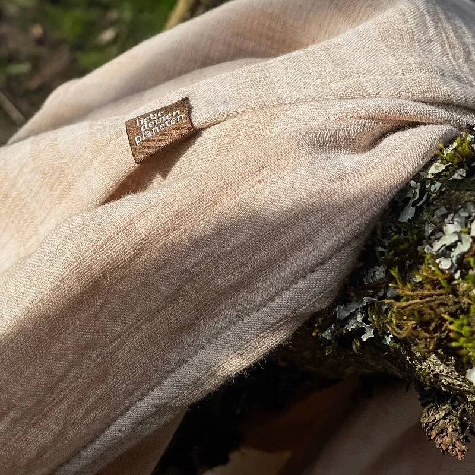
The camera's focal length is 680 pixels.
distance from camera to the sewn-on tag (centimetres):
25
